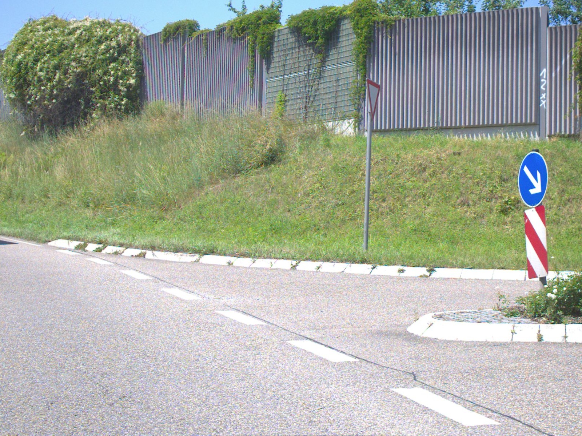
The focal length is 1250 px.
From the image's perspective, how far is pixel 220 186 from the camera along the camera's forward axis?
104 ft

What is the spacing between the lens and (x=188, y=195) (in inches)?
1259

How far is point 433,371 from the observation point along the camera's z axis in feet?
34.0

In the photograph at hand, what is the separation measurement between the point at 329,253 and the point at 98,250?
5494 mm

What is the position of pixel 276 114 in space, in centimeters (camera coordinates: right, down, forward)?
(-38, -276, 3358)

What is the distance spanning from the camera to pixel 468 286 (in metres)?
17.7

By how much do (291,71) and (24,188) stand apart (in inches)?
419

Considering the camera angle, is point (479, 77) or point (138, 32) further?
point (138, 32)

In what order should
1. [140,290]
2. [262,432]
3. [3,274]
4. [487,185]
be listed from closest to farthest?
[262,432] → [140,290] → [3,274] → [487,185]

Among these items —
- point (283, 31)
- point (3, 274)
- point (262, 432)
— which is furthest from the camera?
point (283, 31)

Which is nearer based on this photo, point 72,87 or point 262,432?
point 262,432

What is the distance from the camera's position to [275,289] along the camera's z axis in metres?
17.2

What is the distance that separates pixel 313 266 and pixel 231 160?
12314 millimetres

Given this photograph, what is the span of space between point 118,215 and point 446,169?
932cm

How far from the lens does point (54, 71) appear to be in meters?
44.6

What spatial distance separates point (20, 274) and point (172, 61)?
2428 cm

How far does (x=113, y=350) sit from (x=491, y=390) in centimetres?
378

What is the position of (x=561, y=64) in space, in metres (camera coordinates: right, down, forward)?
(6.59, -3.72, 30.24)

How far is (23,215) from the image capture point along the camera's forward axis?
1443 inches

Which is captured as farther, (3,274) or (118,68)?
(118,68)

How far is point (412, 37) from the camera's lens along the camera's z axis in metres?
32.4

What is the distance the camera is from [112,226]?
1083 inches

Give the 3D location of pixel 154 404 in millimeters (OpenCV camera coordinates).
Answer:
(-965, 1313, 8820)
